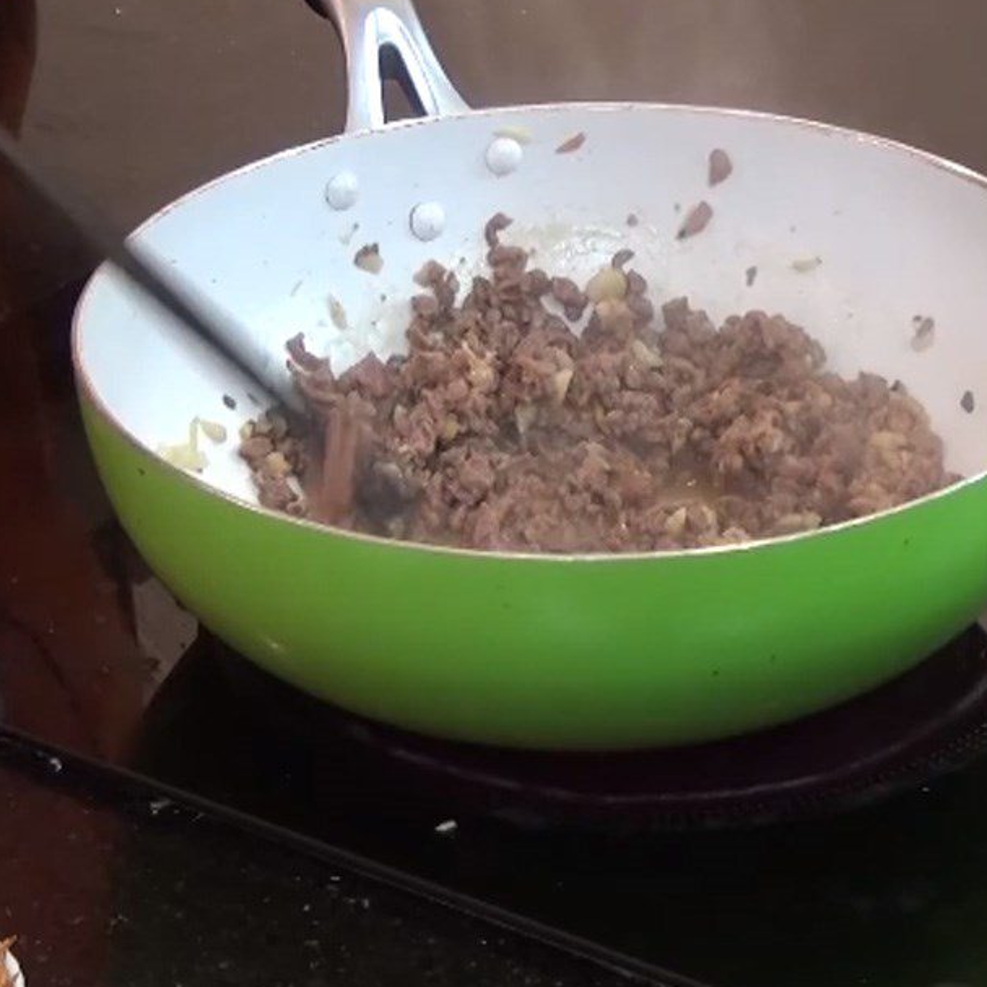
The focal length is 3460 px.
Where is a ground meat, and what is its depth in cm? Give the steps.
Pixel: (587, 425)
Endpoints: (251, 425), (939, 439)
Size in pixels = √((939 - 251)² + (439 - 425)²) = 688 px
True size ≈ 18.6 cm
Distance = focal length × true size / size in pixels = 3460 × 18.6 / 688 = 93.5 cm
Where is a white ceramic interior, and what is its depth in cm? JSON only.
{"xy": [605, 210], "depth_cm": 100.8}
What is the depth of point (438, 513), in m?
0.906
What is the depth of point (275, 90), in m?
1.150
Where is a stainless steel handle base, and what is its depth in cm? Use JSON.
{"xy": [378, 33], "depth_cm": 99.4}
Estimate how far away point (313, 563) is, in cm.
79.1
